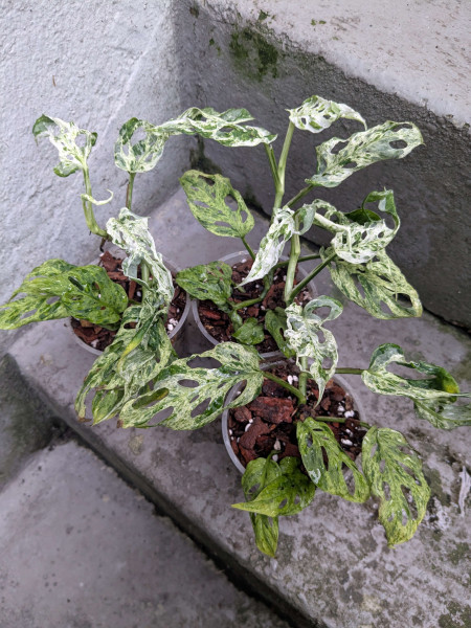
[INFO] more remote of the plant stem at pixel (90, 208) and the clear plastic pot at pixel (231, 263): The clear plastic pot.
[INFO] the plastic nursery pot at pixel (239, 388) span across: 0.113 m.
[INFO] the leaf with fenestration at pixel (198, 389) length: 0.108 m.
